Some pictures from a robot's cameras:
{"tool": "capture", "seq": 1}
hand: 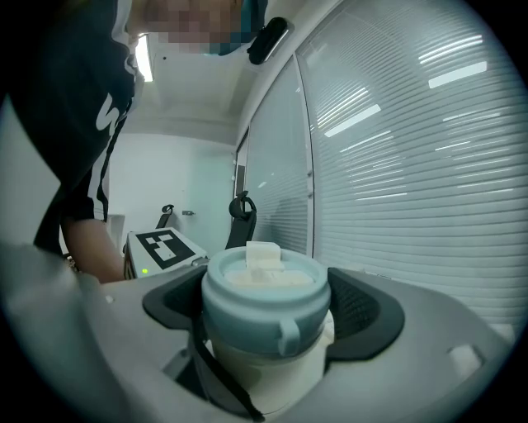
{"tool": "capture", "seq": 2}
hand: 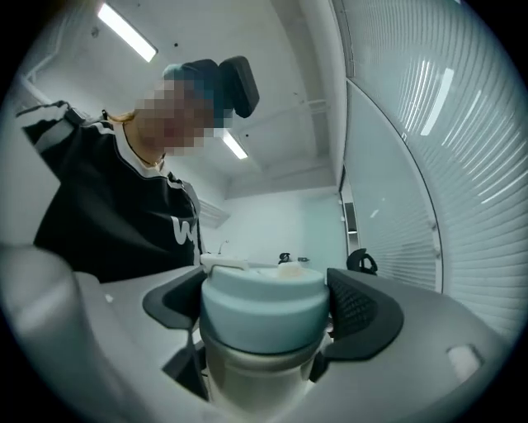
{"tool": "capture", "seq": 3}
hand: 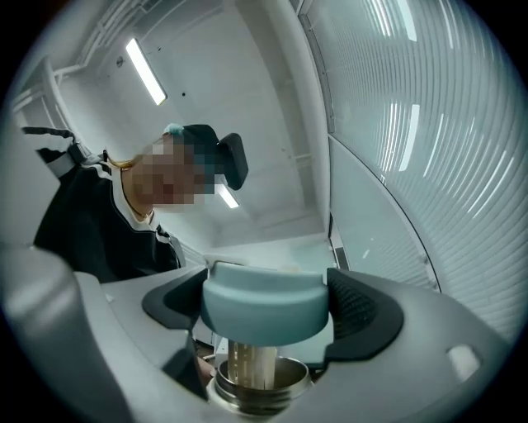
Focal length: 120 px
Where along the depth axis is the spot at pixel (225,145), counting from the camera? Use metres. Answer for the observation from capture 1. Around 2.39 metres.
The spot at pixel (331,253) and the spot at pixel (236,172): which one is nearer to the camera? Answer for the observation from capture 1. The spot at pixel (331,253) is nearer the lens.
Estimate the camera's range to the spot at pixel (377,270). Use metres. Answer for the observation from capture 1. The spot at pixel (377,270) sits about 0.27 metres away.
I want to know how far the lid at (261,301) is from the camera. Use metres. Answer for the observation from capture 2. Looks like 0.05 metres.
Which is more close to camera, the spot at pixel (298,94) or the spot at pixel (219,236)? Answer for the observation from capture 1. The nearer one is the spot at pixel (298,94).
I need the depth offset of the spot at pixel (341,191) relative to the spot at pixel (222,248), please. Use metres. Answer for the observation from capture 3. Roughly -2.13 metres.
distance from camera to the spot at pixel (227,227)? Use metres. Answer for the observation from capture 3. It's about 3.83 metres away.
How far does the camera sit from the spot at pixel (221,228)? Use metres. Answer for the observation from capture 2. Estimated at 3.40 metres.
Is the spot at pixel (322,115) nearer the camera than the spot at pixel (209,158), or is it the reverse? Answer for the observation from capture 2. Going with the spot at pixel (322,115).
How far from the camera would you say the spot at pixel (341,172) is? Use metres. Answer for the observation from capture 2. It's roughly 1.84 metres from the lens.
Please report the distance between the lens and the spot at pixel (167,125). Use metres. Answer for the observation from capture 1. I'd estimate 1.90 metres.
